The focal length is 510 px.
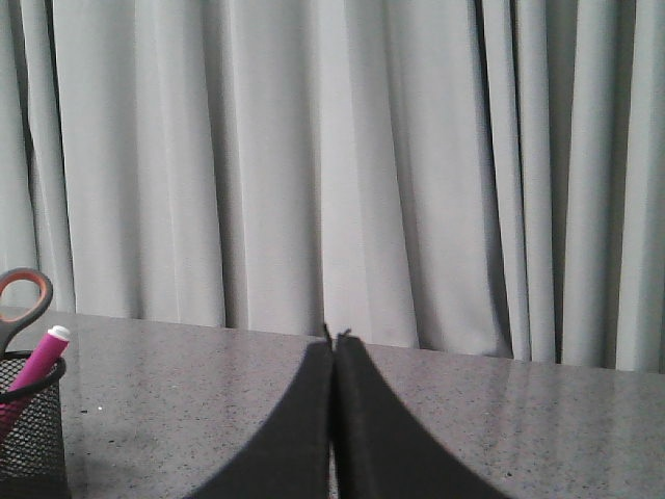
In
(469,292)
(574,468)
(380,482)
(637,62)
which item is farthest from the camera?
(469,292)

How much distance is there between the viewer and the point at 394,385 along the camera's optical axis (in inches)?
21.34

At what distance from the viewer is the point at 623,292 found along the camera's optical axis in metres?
0.595

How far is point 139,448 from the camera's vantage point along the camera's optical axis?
16.46 inches

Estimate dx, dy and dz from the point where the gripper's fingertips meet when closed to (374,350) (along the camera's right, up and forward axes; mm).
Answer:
(48, -110, 526)

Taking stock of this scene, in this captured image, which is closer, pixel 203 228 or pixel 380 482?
pixel 380 482

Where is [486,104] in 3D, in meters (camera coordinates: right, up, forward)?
(0.183, 0.163, 0.623)

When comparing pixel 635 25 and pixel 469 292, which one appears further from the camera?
pixel 469 292

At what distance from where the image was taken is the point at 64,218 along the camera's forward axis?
832 millimetres

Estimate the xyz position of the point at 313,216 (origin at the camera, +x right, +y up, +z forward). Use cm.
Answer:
(-3.3, 3.2, 73.2)

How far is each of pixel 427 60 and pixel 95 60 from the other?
1.620 feet

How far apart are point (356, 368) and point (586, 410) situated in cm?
47.1

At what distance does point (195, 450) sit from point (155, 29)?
22.79 inches

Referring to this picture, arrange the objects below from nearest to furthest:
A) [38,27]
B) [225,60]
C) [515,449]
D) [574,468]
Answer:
[574,468]
[515,449]
[225,60]
[38,27]

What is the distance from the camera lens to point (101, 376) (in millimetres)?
566

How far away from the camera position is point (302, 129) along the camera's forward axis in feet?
2.359

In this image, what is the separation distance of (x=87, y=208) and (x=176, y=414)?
0.464m

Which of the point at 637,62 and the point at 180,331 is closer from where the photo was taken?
the point at 637,62

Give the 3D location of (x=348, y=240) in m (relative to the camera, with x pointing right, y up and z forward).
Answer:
(0.016, -0.003, 0.680)

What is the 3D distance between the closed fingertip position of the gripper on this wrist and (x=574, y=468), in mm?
351

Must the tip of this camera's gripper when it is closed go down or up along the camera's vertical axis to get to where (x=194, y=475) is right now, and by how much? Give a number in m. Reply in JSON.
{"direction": "down", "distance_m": 0.143}

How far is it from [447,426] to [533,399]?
109 millimetres

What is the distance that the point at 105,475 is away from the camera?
14.96 inches

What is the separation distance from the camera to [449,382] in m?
0.549

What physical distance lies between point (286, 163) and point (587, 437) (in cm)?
48.5

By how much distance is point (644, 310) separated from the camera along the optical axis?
1.929ft

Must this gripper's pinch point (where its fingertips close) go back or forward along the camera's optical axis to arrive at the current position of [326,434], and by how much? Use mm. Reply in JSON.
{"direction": "back", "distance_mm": 41}
